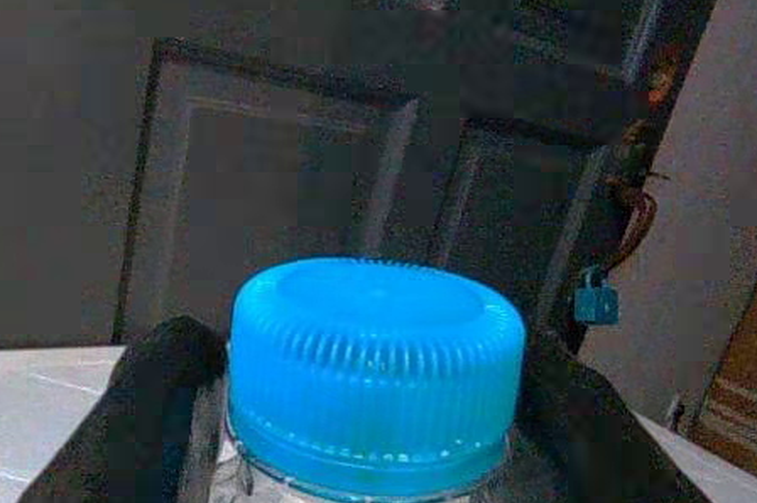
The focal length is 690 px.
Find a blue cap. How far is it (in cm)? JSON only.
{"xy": [374, 370], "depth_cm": 6.4}
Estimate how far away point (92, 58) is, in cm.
41.7
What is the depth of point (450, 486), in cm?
6.9
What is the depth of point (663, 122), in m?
0.84
